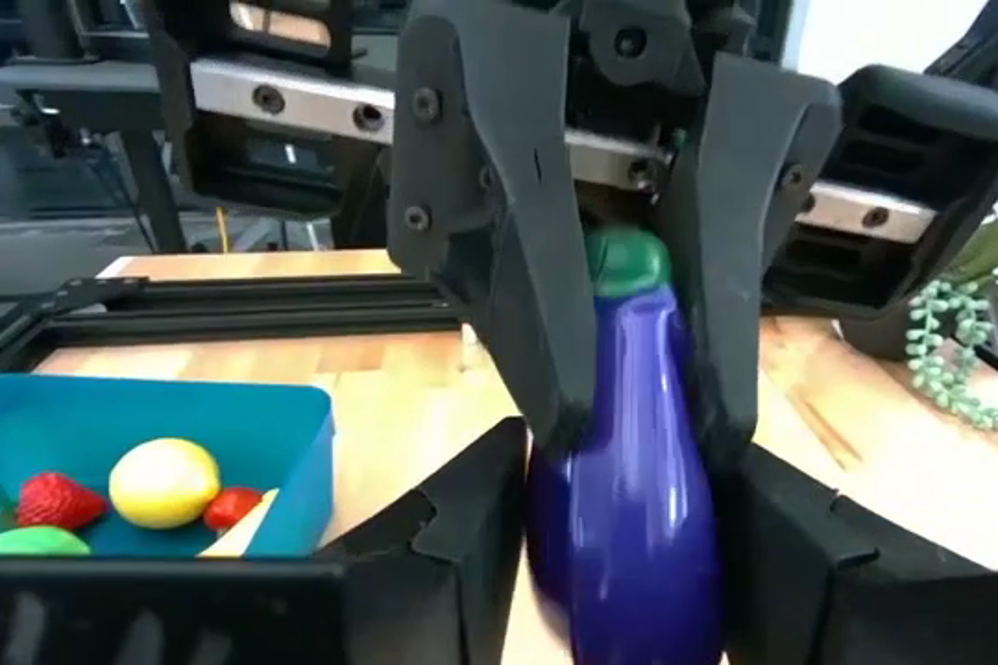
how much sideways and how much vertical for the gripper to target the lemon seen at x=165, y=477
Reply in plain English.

That's 19.3 centimetres left and 10.1 centimetres down.

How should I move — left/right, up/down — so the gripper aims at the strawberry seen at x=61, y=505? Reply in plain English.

Shift 24.3 centimetres left and 11.4 centimetres down.

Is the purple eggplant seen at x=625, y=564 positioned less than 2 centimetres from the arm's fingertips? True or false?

false

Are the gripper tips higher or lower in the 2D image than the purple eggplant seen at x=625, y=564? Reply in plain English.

The gripper tips are higher in the 2D image.

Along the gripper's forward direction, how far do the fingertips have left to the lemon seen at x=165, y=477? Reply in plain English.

It's 14.2 centimetres.

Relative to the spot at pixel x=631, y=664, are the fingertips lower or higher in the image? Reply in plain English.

The fingertips are higher in the image.

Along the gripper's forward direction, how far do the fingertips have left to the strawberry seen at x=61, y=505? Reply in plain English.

Around 13.8 centimetres to go.

